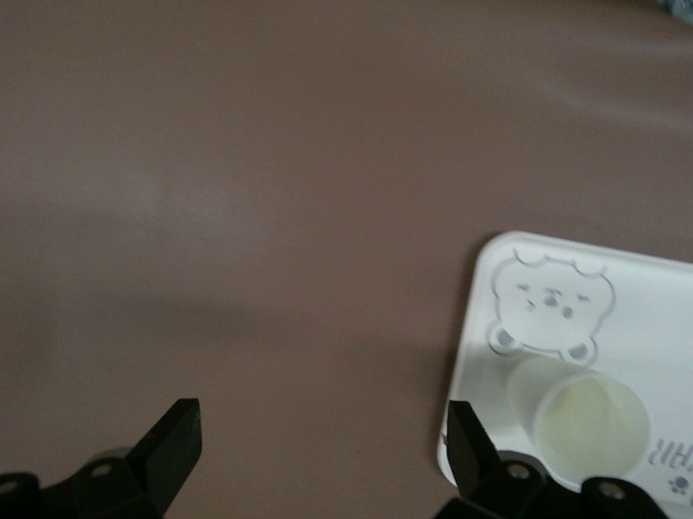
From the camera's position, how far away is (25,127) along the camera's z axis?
35.8cm

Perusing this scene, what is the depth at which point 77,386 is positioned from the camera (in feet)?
1.204

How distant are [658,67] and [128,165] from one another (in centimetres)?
44.9

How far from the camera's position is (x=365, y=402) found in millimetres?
360

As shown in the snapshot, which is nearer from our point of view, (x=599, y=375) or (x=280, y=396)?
(x=599, y=375)

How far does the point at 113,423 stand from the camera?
0.367 meters

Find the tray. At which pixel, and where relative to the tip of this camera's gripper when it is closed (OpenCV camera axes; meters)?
(650, 303), offset (0.261, -0.030, 0.183)

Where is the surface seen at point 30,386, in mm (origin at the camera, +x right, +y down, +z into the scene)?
(-282, 108, 368)

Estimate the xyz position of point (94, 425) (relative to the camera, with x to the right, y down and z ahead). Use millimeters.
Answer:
(-226, 143, 368)

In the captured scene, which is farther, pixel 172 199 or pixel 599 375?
pixel 172 199

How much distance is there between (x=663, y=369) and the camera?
350mm

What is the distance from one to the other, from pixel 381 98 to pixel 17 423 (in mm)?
426

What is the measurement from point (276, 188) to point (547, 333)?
25.8 cm

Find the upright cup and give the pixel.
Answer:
[590, 423]

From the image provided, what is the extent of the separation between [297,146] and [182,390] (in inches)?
9.18

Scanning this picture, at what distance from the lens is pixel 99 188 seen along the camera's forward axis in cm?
35.8

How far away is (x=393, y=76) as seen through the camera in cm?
34.7

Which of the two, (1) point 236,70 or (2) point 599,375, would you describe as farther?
(1) point 236,70

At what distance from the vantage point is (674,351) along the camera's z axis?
1.145 ft
